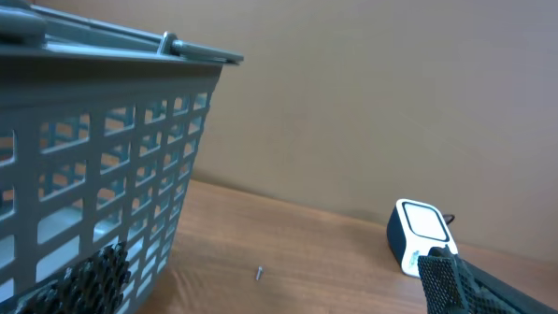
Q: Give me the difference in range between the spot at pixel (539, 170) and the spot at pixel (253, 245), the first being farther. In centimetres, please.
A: 13.5 cm.
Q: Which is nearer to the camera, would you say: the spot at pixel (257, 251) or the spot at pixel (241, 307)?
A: The spot at pixel (241, 307).
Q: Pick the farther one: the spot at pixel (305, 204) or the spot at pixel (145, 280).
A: The spot at pixel (305, 204).
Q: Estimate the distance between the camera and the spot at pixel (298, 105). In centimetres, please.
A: 60.0 cm.
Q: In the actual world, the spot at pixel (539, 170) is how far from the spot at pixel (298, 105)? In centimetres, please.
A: 50.7 cm.
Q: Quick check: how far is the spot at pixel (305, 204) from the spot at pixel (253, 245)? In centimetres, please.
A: 20.8 cm.
